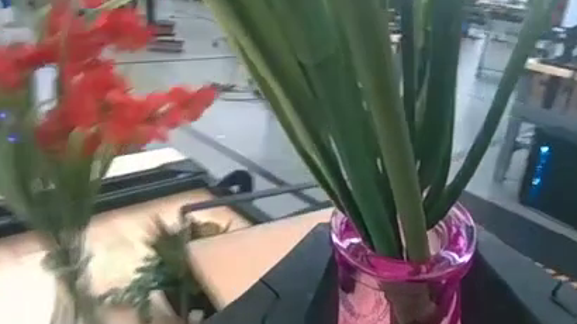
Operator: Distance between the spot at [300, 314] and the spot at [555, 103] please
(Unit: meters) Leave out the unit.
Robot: 3.787
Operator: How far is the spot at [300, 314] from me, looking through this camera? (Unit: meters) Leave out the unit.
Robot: 0.064
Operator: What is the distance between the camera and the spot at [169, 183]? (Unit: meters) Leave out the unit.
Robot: 0.788
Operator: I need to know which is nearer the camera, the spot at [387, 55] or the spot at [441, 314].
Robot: spot at [387, 55]
